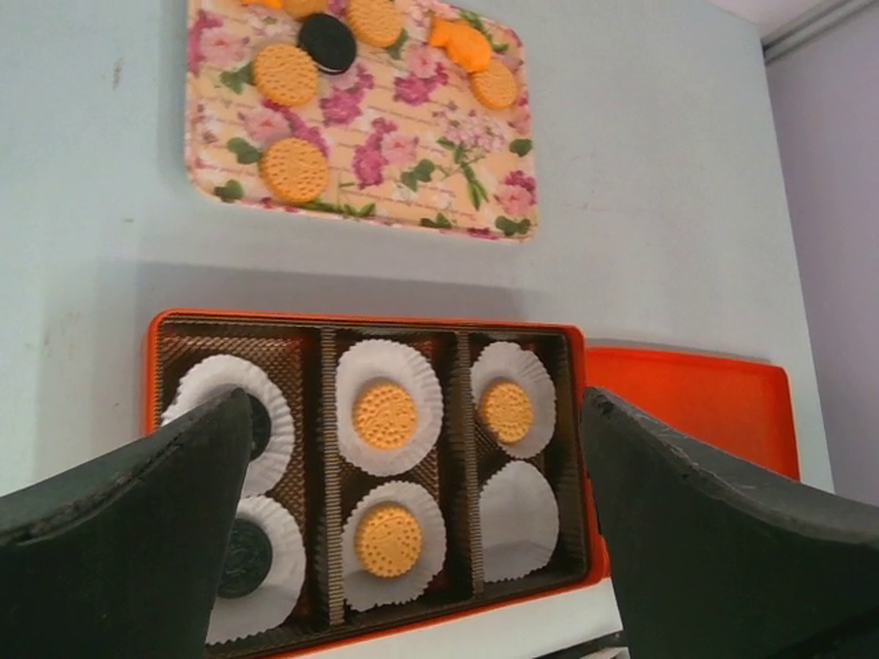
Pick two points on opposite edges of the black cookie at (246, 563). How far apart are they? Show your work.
True span ≈ 4.3 cm
Edges: (239, 596), (256, 525)
Span in the image = √((256 − 239)² + (596 − 525)²) = 73 px
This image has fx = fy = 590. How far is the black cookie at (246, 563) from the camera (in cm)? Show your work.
Depth = focal length × true span / span in the image = 590 × 4.3 / 73 = 34.8 cm
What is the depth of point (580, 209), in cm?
58.0
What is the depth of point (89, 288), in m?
0.362
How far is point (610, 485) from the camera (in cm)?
12.5
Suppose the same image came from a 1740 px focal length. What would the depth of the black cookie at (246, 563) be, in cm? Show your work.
Depth = focal length × true span / span in the image = 1740 × 4.3 / 73 = 102.5 cm
